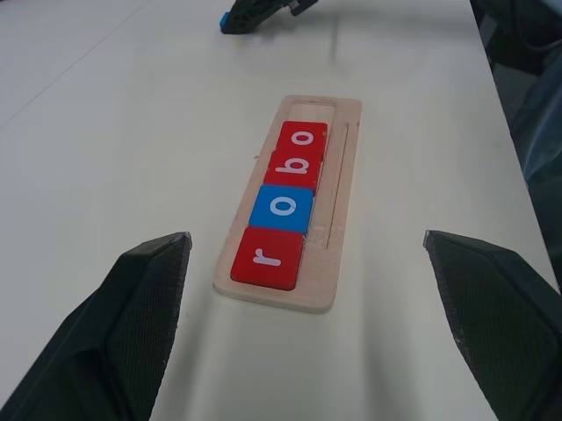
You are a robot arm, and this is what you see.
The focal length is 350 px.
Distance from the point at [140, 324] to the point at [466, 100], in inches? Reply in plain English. Measured point to point, the point at [466, 100] and the point at [140, 324] are 10.6 in apart.
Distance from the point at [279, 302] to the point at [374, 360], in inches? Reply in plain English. Measured point to point, the point at [374, 360] and the point at [279, 302] are 1.8 in apart.
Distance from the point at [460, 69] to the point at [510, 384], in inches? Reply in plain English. Measured point to point, the point at [510, 384] and the point at [460, 69] are 11.1 in apart.
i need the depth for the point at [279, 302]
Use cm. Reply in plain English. The z-distance from the camera to the point at [279, 302] is 15.3 cm.
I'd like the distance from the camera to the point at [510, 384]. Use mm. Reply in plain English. The distance between the lens and the point at [510, 384] is 68 mm.
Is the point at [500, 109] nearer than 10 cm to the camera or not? no
